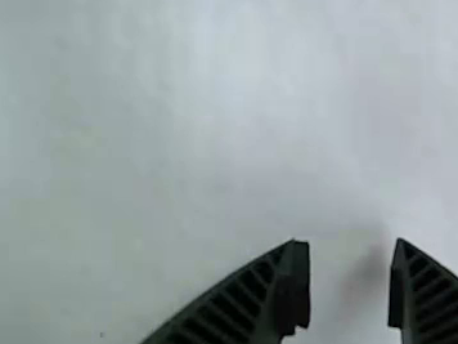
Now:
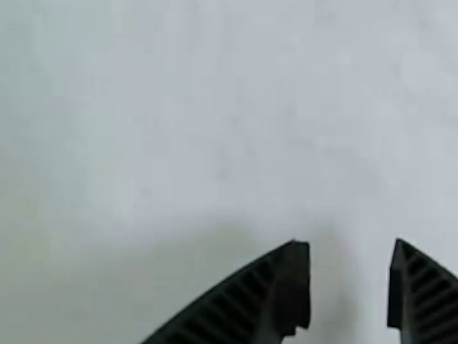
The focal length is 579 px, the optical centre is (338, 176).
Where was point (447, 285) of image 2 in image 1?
on the gripper
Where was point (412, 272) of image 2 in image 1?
on the gripper
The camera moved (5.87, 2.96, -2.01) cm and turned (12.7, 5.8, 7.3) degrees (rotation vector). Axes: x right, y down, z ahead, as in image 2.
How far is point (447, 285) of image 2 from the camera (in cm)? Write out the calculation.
Same point in image 1: it moves with the camera, so can't triangulate
Depth ≈ 11.1 cm
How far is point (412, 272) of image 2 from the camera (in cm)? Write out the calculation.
Same point in image 1: it moves with the camera, so can't triangulate
Depth ≈ 11.8 cm
